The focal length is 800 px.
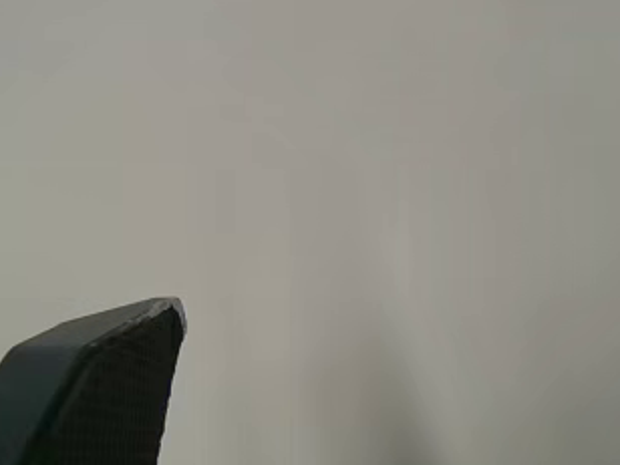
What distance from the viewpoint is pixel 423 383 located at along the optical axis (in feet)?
0.592

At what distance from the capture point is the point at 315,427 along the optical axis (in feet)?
0.589

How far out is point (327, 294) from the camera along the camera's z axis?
0.659 ft

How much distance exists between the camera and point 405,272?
0.656ft

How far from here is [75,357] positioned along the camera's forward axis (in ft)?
0.242

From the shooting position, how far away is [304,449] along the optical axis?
0.580ft
